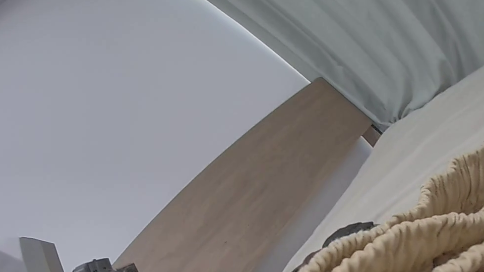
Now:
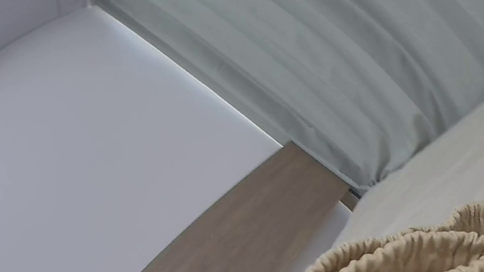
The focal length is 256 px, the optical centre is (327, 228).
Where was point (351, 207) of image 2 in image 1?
[372, 143]
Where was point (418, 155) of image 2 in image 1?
[436, 98]
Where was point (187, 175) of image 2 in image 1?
[224, 102]
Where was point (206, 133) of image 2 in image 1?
[239, 65]
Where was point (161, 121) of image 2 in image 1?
[196, 53]
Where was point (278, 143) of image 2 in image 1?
[306, 79]
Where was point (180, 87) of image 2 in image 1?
[211, 22]
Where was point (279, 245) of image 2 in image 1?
[312, 167]
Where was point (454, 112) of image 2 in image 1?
[474, 61]
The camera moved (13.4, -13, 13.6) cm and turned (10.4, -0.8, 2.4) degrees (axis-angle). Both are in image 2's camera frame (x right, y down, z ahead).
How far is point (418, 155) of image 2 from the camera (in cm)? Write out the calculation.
Match in image 1: (436, 98)
Lens distortion: too large to triangulate
Depth ≈ 94.3 cm
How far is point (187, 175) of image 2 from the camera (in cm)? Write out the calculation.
Match in image 1: (224, 102)
Lens distortion: too large to triangulate
Depth ≈ 104.2 cm
